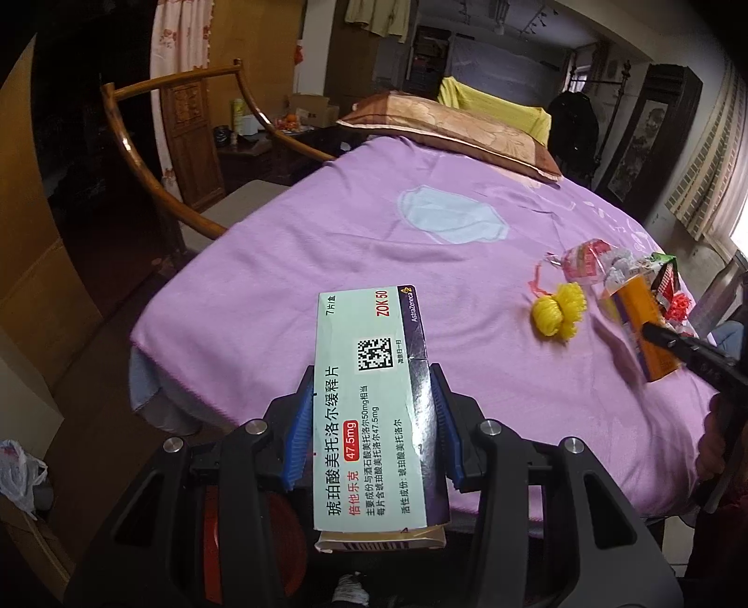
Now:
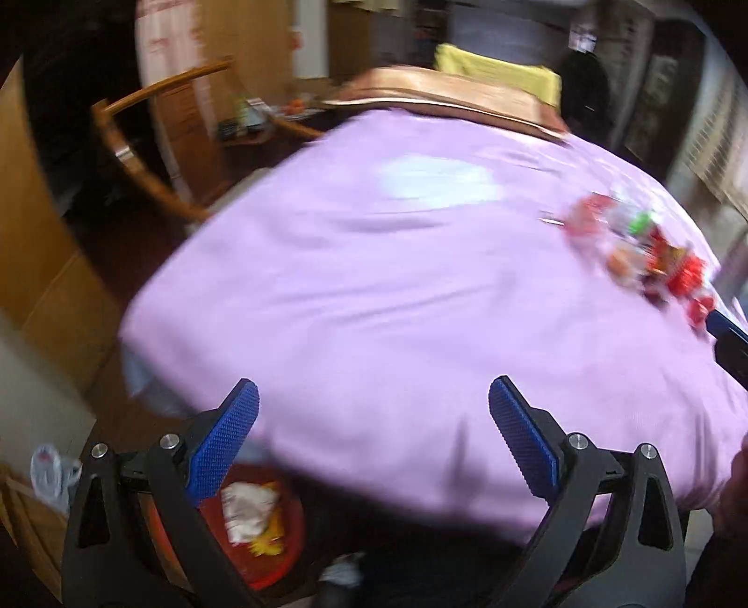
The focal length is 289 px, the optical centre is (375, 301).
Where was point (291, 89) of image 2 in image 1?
[288, 103]
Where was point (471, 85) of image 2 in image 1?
[474, 122]
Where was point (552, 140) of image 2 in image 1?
[546, 182]
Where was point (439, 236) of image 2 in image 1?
[459, 270]
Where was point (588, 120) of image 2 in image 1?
[573, 160]
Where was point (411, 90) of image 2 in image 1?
[418, 121]
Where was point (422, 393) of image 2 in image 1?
hidden
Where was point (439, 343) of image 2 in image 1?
[472, 369]
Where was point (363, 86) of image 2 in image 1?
[374, 111]
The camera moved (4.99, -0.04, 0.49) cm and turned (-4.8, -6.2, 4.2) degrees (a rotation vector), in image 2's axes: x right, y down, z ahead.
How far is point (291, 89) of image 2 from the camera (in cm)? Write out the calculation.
In image 1: (288, 103)
Lens distortion: too large to triangulate
Depth by eye ≈ 187.0 cm
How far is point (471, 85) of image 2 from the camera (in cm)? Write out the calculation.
In image 1: (474, 122)
Lens distortion: too large to triangulate
Depth by eye ≈ 52.7 cm
